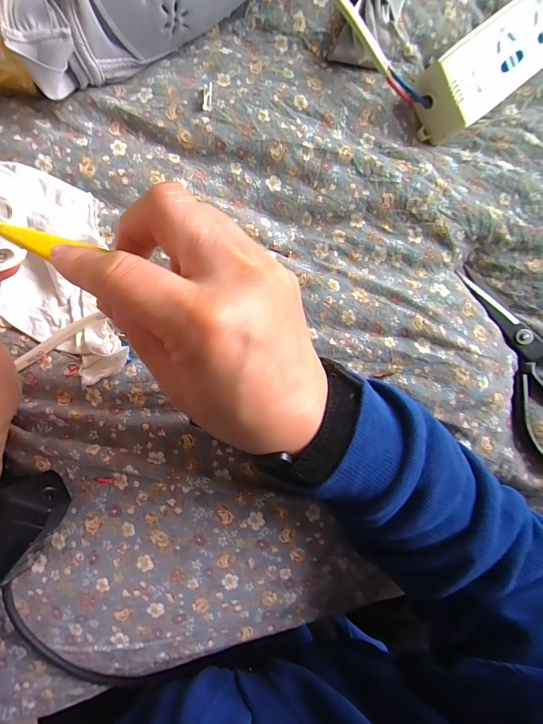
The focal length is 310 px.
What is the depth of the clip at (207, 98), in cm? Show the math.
Endpoints: (209, 82), (207, 111)
Real size ≈ 2.2 cm
Size in pixels = sqrt((209 - 207)^2 + (111 - 82)^2) = 29 px
Depth = focal length * real size / size in pixels = 310 * 2.2 / 29 = 23.5 cm
